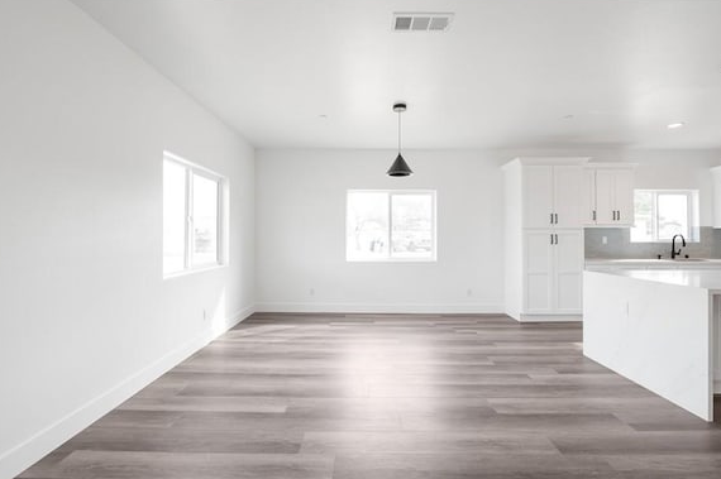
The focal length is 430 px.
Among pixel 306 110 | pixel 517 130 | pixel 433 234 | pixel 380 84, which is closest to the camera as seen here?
pixel 380 84

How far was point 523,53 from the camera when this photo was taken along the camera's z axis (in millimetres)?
3296

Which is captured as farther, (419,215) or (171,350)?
(419,215)

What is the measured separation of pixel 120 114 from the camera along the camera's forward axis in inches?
125

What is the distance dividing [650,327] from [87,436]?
399 cm

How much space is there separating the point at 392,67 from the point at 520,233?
3.59 meters

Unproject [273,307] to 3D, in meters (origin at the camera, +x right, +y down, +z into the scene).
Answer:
(-1.37, 1.08, 6.90)

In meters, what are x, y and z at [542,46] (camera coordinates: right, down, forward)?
(1.35, -1.44, 3.16)

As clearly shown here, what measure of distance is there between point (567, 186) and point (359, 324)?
3.60 meters

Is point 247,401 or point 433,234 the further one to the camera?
point 433,234

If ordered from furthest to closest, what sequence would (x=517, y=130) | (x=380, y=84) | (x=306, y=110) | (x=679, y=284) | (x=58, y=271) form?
(x=517, y=130)
(x=306, y=110)
(x=380, y=84)
(x=679, y=284)
(x=58, y=271)

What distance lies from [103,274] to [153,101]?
1.57 meters

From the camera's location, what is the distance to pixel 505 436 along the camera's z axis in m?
2.60

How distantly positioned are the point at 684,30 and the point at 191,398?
439 centimetres

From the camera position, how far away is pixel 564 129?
18.6 ft

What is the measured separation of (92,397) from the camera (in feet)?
9.29

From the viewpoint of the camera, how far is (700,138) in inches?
239

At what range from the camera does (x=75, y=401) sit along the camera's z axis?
266cm

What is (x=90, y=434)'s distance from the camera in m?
2.66

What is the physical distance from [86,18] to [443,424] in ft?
11.3

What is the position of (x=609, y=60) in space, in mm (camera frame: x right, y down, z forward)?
(2001, -1446, 3426)

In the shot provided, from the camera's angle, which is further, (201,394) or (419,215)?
(419,215)

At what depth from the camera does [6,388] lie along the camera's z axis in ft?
7.06
